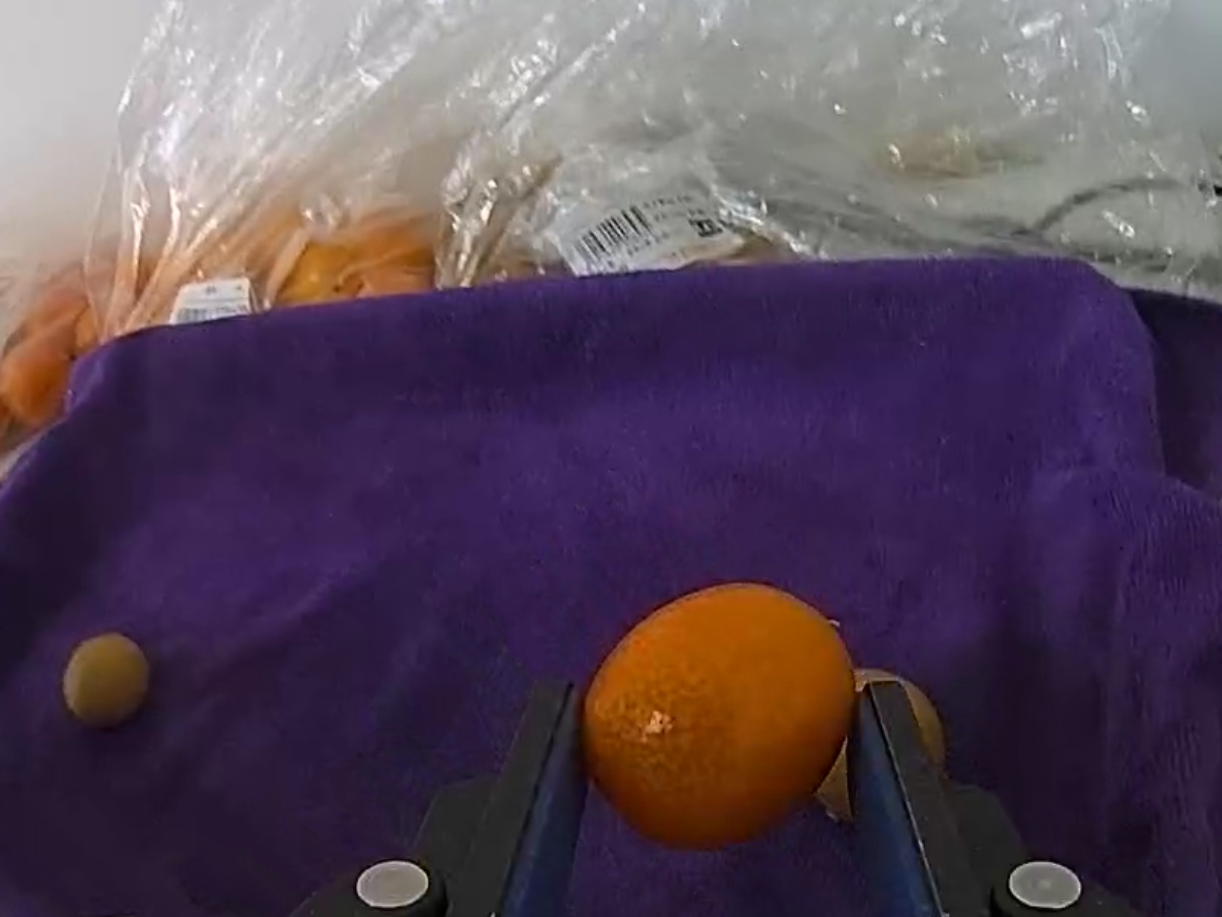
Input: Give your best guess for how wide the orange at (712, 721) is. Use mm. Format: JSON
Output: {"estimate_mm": 34}
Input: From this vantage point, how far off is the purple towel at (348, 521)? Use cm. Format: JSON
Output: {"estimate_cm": 24.8}
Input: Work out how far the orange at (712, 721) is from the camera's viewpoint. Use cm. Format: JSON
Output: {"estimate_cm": 10.3}
